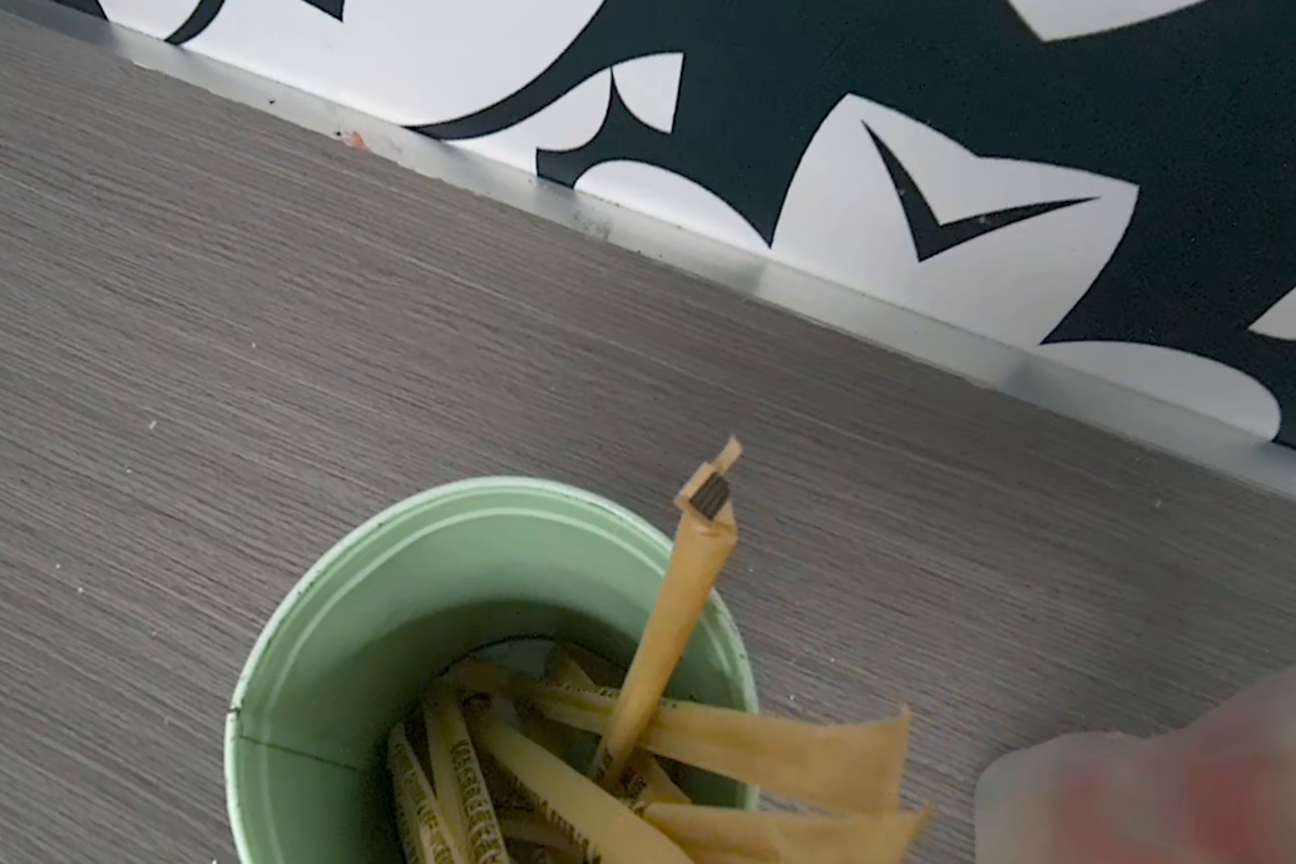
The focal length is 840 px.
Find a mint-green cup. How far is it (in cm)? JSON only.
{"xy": [310, 709], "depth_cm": 19.0}
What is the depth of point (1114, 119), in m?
0.280
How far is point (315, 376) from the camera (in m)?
0.374
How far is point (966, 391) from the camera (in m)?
0.356
